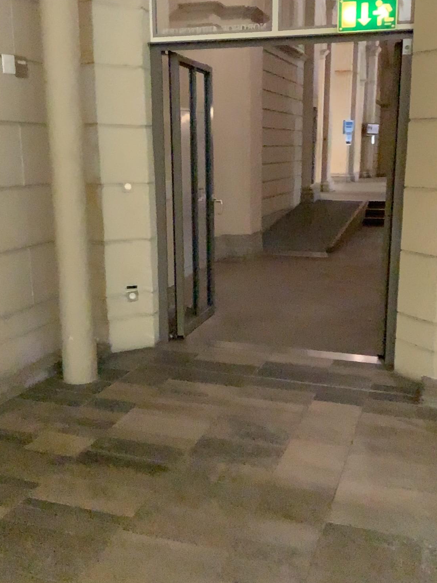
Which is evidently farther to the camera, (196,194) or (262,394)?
(196,194)

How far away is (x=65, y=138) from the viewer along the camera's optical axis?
3755mm

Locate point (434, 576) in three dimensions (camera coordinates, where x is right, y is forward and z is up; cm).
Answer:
(76, 221, -100)

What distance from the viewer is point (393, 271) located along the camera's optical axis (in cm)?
424

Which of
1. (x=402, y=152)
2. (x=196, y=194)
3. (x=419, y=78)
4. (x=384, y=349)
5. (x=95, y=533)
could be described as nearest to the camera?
(x=95, y=533)

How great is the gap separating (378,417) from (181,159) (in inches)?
94.3

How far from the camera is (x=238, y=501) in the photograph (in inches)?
107

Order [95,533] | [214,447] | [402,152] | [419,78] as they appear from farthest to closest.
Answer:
[402,152], [419,78], [214,447], [95,533]

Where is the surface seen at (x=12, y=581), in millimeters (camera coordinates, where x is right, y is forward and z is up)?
(-717, 2251, -1010)

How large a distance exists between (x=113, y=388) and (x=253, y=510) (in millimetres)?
1611

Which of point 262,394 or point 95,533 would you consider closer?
point 95,533

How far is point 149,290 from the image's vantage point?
4604 millimetres

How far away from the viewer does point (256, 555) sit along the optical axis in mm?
2353

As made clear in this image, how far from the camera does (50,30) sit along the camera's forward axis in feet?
12.0

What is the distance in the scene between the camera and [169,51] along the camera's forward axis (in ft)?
14.8

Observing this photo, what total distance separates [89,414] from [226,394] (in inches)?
32.5

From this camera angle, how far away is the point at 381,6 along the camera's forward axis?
395cm

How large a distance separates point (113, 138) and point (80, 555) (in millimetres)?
2867

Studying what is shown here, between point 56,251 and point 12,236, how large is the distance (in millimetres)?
299

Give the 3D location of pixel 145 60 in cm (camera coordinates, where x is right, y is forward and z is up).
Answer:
(-50, 435, 158)

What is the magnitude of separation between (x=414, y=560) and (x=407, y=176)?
2395 mm

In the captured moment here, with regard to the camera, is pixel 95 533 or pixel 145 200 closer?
pixel 95 533

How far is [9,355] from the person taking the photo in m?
4.13
